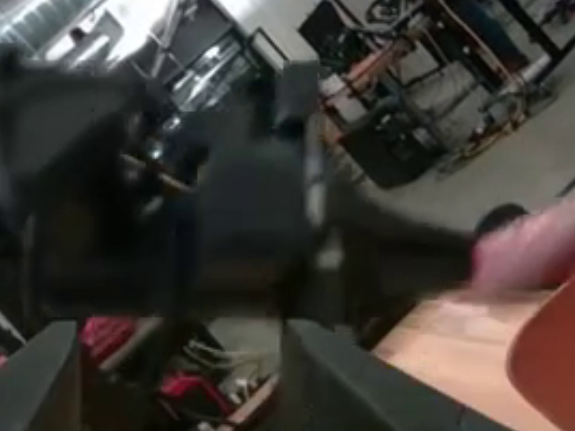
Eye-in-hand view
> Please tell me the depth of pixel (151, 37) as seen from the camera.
Roughly 4.84 m.
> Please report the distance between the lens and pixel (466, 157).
Roughly 4.51 m.
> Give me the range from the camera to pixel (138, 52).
Roughly 4.82 m.
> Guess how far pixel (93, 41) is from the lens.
Roughly 4.73 m.
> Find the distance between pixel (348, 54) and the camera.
Roughly 4.80 m.
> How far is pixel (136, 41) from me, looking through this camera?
Roughly 4.81 m.
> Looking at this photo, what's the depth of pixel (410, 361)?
Roughly 0.72 m.
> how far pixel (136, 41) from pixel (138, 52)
Roughly 0.08 m.
